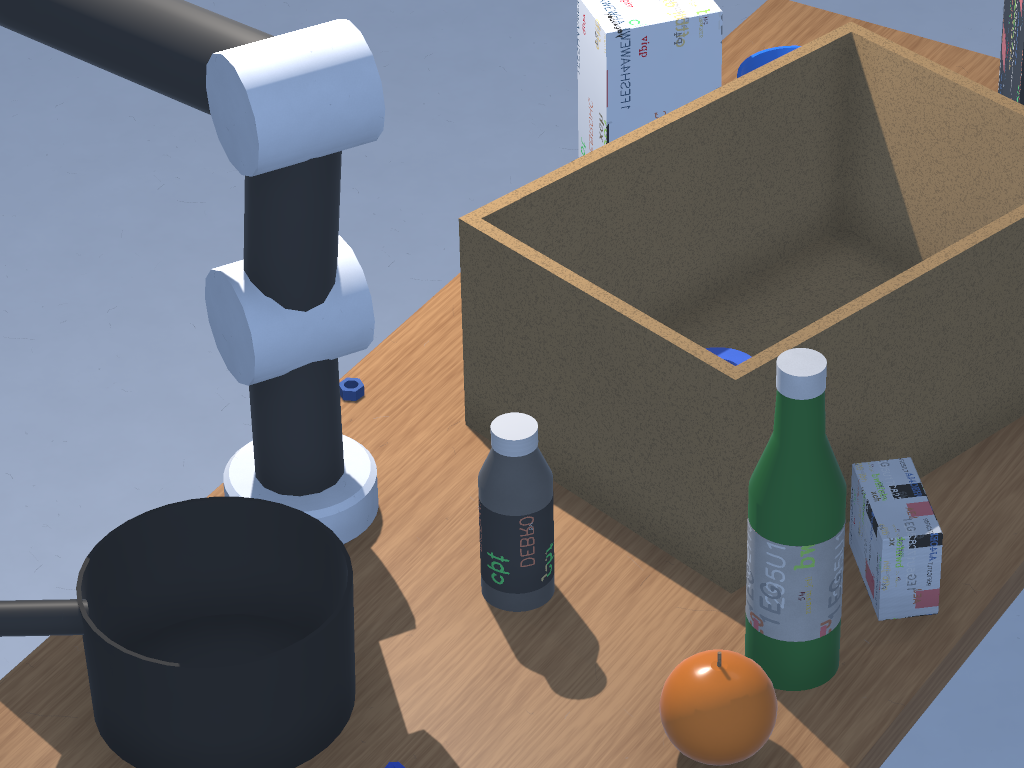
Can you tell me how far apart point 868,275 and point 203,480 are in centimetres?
113.1

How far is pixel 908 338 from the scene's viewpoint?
2.385 meters

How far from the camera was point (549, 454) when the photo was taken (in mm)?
2464

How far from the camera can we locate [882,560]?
2314mm

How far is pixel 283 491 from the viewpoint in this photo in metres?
2.406

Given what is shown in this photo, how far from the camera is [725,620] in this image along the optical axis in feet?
7.700

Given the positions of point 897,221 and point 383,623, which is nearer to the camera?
point 383,623

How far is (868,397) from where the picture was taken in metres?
2.382

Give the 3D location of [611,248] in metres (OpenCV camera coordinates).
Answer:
(0.069, -0.094, 2.539)

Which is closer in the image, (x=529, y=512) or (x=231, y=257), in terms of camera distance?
(x=529, y=512)

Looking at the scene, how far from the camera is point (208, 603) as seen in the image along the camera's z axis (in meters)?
2.349

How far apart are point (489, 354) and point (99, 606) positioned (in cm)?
34.6

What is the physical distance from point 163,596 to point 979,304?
0.575 meters

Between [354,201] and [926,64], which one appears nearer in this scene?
[926,64]

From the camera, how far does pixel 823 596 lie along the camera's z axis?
7.383ft

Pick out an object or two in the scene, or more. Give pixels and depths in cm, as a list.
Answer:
- box (895, 539): 230.6 cm
- bottle (796, 535): 221.7 cm

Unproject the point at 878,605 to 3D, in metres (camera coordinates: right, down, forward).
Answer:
(0.235, 0.142, 2.338)

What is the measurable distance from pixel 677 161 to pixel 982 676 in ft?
3.175
